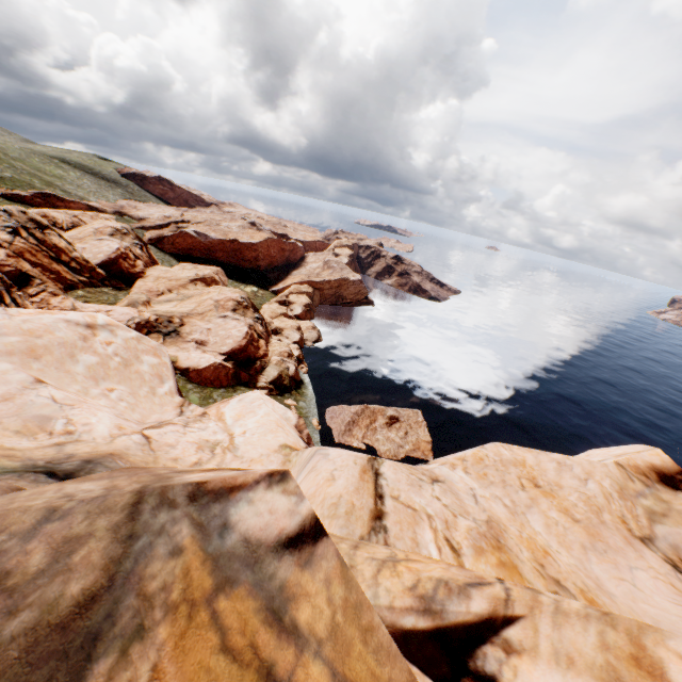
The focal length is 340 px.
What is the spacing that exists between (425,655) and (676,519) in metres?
12.7

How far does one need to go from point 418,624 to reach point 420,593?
410 millimetres

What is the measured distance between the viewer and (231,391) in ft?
130

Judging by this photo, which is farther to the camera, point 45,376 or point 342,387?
point 342,387

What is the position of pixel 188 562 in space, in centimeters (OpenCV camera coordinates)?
(-152, 219, 338)

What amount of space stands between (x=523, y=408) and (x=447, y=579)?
5940cm

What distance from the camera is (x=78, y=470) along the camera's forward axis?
7.62 metres

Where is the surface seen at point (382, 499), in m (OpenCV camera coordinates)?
(1.04, 4.02, 8.66)

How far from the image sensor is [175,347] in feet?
134

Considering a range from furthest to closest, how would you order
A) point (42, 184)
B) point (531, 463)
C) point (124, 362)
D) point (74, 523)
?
point (42, 184), point (124, 362), point (531, 463), point (74, 523)

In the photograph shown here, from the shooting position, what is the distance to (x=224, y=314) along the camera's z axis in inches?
1834

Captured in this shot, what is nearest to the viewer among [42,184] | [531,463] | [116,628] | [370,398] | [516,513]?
[116,628]

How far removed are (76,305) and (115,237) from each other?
66.6ft

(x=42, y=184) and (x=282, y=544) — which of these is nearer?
(x=282, y=544)

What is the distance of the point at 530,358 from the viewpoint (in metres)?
79.5

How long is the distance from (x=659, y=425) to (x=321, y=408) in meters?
63.1

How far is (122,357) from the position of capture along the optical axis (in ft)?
47.0

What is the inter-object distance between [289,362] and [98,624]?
45.2m

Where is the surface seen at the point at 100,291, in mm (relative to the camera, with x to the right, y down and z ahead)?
(-32438, -6689, 46031)

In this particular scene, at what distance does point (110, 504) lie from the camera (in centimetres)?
364

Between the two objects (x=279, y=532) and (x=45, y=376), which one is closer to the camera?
(x=279, y=532)

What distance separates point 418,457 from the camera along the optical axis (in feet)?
135

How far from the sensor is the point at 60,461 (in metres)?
7.87
